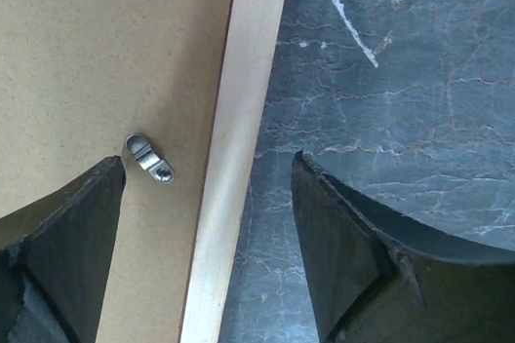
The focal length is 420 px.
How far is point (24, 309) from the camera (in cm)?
7.0
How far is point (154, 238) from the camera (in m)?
0.18
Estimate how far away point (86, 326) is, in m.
0.10
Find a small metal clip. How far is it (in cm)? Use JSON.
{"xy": [153, 164], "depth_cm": 16.4}
